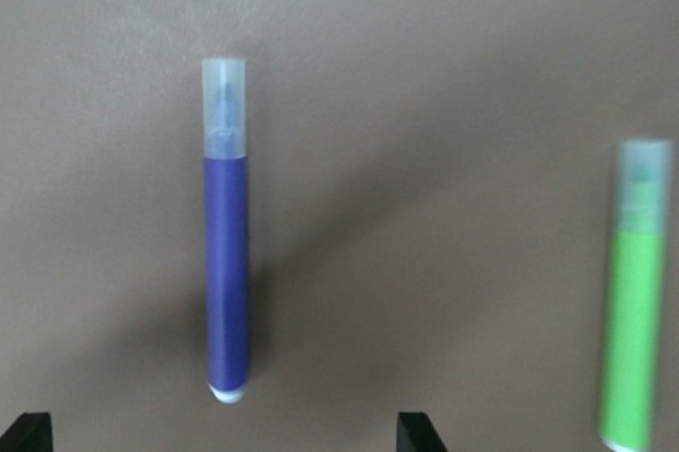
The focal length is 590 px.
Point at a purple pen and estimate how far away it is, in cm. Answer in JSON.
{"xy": [225, 130], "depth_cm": 20.7}
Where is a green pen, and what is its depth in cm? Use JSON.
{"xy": [630, 350], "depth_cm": 22.9}
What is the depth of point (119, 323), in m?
0.231
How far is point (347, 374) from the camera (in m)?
0.238
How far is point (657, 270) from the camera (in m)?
0.222
